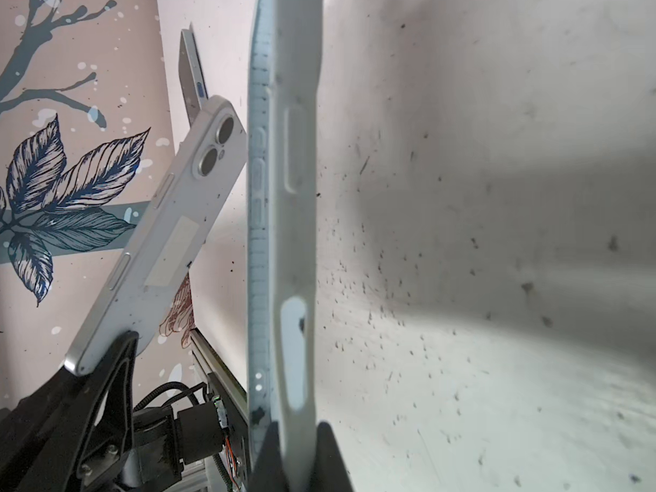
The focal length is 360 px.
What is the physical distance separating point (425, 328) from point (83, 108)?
0.776m

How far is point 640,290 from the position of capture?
9.0cm

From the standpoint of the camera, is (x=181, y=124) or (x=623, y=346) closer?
(x=623, y=346)

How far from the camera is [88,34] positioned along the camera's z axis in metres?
0.656

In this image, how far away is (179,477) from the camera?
44.7 cm

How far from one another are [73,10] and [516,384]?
0.886m

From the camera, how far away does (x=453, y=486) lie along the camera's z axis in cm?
15.0

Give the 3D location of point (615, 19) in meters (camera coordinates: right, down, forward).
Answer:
(0.063, -0.047, 0.084)

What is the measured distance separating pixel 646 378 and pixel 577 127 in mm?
57

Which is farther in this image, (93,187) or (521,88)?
(93,187)

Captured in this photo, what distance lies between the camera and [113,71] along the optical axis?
2.233 feet

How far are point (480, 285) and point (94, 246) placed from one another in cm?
75.3

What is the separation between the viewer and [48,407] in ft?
0.553

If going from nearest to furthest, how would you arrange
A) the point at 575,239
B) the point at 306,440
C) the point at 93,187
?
the point at 306,440 < the point at 575,239 < the point at 93,187

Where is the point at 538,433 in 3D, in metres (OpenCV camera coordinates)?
(0.063, 0.052, 0.117)

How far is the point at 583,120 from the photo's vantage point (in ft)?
0.303

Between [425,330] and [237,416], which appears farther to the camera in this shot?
[237,416]

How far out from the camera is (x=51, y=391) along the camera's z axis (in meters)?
0.170

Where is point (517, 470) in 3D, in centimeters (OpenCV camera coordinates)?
(6.0, 6.7, 12.5)

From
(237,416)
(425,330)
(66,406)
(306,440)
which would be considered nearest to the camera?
(306,440)

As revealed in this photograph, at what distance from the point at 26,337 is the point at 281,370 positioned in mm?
793

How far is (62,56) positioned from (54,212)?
27.7 cm

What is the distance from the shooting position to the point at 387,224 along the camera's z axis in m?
0.162
